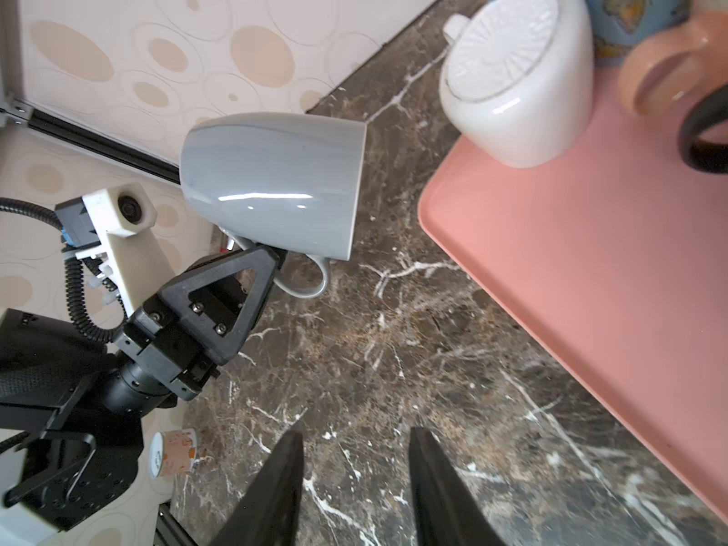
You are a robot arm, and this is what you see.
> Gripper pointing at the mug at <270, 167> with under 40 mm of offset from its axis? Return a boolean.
false
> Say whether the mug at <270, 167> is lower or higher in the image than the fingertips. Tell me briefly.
The mug at <270, 167> is higher in the image.
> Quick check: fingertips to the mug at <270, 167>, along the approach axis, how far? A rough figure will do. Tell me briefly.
Roughly 109 mm.
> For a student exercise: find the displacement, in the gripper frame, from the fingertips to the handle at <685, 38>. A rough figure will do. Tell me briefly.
178 mm right, 117 mm up and 133 mm forward, gripper frame.
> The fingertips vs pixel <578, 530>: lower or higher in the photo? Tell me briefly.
The fingertips are higher in the photo.
